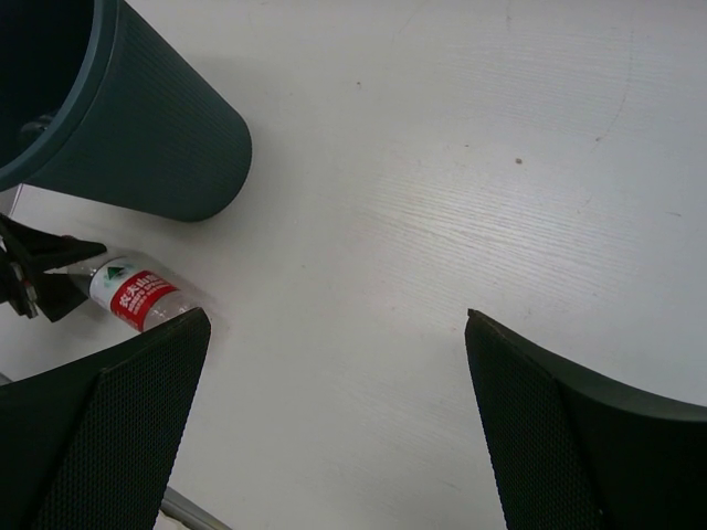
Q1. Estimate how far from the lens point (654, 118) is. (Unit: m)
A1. The depth is 0.399 metres.

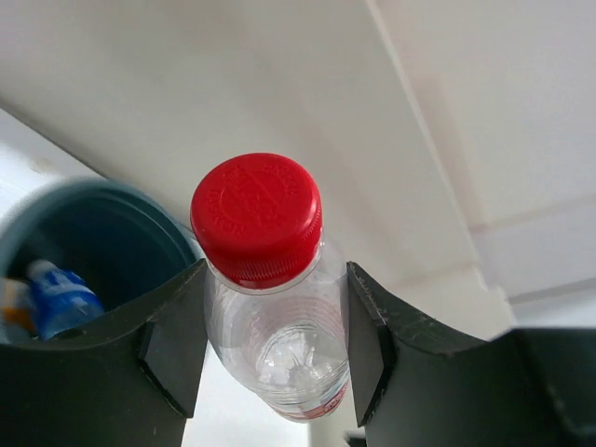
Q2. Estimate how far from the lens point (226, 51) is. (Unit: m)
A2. The depth is 0.478 metres.

